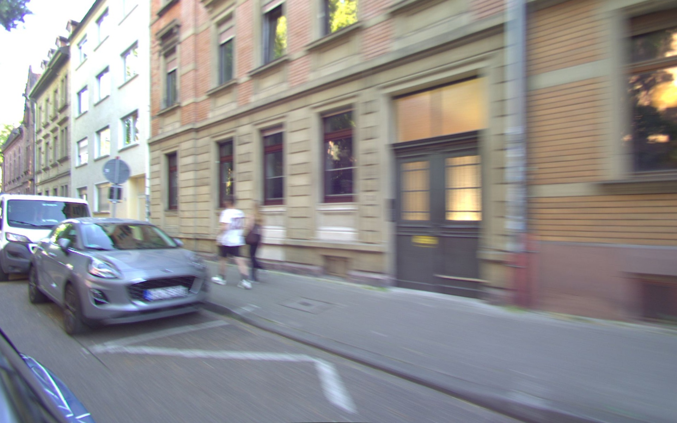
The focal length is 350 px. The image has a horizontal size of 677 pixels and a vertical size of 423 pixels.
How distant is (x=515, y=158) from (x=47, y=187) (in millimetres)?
32413

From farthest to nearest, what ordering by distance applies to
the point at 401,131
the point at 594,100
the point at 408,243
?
the point at 401,131 → the point at 408,243 → the point at 594,100

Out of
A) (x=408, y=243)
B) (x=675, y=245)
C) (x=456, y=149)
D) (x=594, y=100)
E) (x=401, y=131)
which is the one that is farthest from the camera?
(x=401, y=131)

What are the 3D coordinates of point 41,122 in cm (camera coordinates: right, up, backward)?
(-2427, 707, -2923)

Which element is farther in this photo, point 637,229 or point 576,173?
point 576,173

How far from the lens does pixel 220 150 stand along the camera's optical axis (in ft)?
35.8

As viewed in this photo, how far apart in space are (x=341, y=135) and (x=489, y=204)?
3.41 m

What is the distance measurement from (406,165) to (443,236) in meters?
1.47

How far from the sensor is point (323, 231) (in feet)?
25.4

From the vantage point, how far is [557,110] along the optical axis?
491 cm

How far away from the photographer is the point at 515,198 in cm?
516

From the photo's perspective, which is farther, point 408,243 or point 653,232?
point 408,243

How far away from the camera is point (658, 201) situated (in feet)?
13.7

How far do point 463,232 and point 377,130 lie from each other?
94.9 inches

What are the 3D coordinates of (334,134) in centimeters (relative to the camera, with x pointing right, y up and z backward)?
(3, 162, -776)

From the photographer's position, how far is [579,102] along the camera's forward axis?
4.70 metres

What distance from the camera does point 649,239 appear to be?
13.9ft

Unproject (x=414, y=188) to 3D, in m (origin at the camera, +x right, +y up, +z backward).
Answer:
(1.52, 0.39, -6.57)

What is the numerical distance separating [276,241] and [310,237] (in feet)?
3.62

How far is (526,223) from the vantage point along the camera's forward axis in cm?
506

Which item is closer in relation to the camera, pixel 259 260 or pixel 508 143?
pixel 508 143

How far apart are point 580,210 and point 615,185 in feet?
1.58

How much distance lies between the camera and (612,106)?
176 inches
